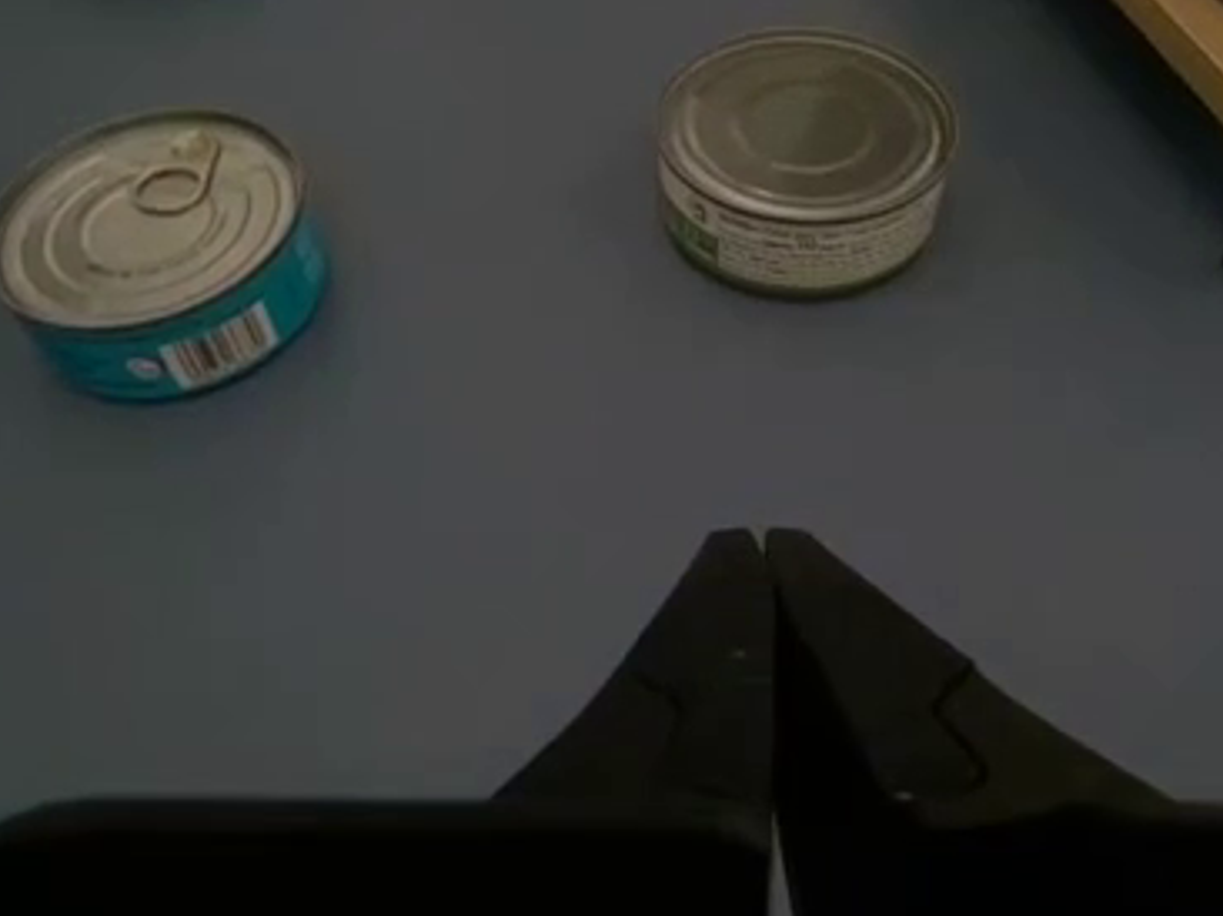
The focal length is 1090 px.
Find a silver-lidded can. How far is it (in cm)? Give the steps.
Position in the image: (806, 115)
Edges: (659, 163), (947, 163)
Size in pixels = 947 - 659 = 288 px
Real size ≈ 7.9 cm
Distance from the camera = focal length × real size / size in pixels = 1090 × 7.9 / 288 = 29.9 cm
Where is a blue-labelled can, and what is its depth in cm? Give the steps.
Position in the image: (152, 235)
Edges: (13, 314), (305, 197)
Size in pixels = √((305 - 13)² + (314 - 197)²) = 315 px
Real size ≈ 7.9 cm
Distance from the camera = focal length × real size / size in pixels = 1090 × 7.9 / 315 = 27.3 cm
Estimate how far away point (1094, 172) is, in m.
0.341
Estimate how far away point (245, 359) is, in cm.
29.3
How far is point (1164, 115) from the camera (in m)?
0.357
